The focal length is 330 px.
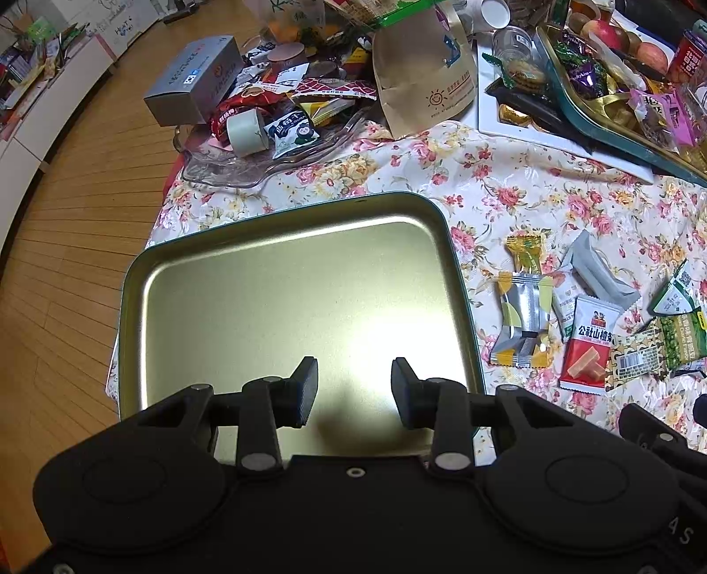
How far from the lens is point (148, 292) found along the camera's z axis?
285mm

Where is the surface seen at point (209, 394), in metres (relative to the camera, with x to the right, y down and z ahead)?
(-0.043, 0.031, 0.086)

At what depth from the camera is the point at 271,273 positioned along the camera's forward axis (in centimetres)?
27.6

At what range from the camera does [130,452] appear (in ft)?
0.172

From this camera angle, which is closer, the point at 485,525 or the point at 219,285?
the point at 485,525

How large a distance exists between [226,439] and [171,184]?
28.6 centimetres

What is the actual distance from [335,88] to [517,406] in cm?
30.9

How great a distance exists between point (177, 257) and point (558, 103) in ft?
1.385

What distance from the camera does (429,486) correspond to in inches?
2.10

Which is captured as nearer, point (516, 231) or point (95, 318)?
point (516, 231)

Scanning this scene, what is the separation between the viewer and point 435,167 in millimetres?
277

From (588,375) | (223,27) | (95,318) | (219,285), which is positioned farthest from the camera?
(223,27)

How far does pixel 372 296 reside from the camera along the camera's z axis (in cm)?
25.8

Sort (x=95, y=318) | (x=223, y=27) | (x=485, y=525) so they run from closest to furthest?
(x=485, y=525) → (x=95, y=318) → (x=223, y=27)

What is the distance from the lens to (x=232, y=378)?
25.0 cm

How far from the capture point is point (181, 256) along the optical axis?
11.37 inches

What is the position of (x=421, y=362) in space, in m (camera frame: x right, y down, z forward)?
(0.048, 0.055, 0.236)

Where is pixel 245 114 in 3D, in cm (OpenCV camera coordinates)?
(-11.0, -17.0, 27.7)

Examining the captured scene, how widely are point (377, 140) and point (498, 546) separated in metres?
0.327

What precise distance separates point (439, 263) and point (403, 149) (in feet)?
0.351

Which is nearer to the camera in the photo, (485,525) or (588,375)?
(485,525)

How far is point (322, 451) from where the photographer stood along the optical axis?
0.225 meters

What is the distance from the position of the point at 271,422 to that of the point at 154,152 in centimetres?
103.1
